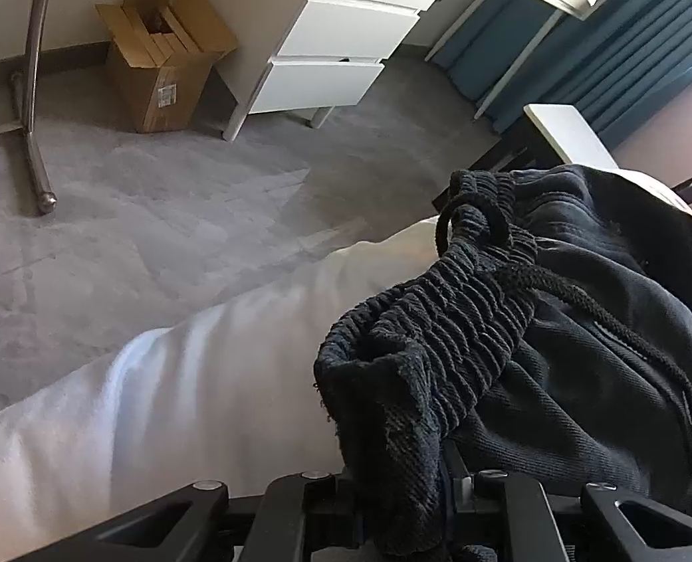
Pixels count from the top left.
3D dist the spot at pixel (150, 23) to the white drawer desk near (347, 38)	0.503 metres
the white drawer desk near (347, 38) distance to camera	1.078 metres
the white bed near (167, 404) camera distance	0.207 metres
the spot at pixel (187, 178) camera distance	1.082 metres
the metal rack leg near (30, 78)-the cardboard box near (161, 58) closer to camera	the metal rack leg
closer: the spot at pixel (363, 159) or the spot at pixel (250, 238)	the spot at pixel (250, 238)
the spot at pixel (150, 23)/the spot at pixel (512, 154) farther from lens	the spot at pixel (512, 154)
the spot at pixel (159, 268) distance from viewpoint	0.932 metres
